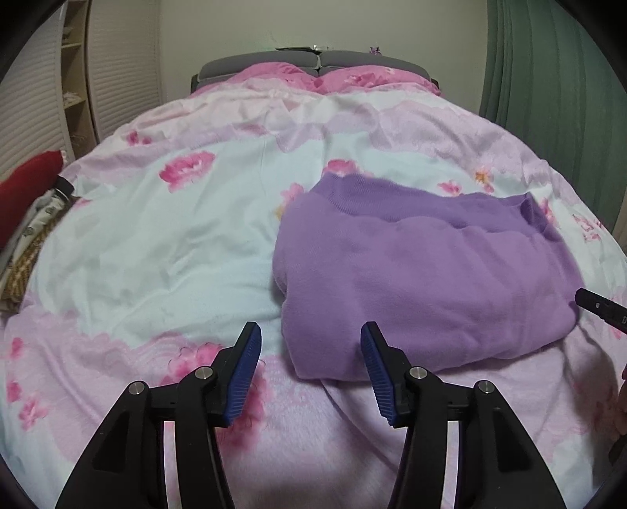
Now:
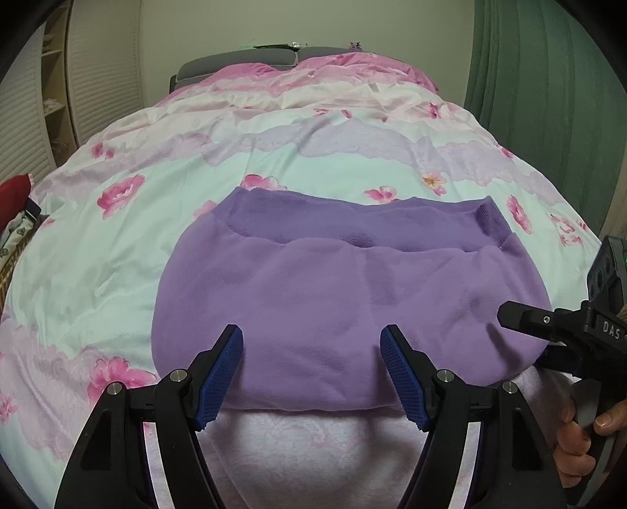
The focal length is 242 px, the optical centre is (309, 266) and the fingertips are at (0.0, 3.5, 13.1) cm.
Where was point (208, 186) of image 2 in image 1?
[287, 170]
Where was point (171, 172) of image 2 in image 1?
[244, 152]
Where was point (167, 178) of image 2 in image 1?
[242, 156]
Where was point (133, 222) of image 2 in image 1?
[213, 197]
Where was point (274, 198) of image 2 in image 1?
[369, 182]
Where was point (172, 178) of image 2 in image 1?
[247, 157]
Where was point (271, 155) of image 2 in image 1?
[346, 143]
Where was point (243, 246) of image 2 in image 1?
[358, 222]
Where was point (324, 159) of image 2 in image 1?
[395, 152]
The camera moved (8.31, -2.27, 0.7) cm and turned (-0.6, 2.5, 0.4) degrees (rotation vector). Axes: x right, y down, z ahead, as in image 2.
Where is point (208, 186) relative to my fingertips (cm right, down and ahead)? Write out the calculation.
Match in image 1: (287, 170)
Lens distortion: too large to triangulate
Estimated depth ≈ 25.7 cm
Right of the camera ≈ -12.0 cm
Down from the camera ≈ -9.4 cm
From the fingertips = (right, down, depth) − fingertips = (-12.0, -9.4, 25.7) − (0.0, 3.5, 13.1) = (-12.0, -12.9, 12.6) cm
Is that point where the fingertips would close? no
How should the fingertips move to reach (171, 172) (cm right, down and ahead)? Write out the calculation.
Match in image 1: (244, 152)
Lens distortion: too large to triangulate
Estimated depth ≈ 24.9 cm
Right of the camera ≈ -17.2 cm
Down from the camera ≈ -11.6 cm
From the fingertips = (right, down, depth) − fingertips = (-17.2, -11.6, 24.9) − (0.0, 3.5, 13.1) = (-17.2, -15.1, 11.8) cm
Is that point where the fingertips would close? no
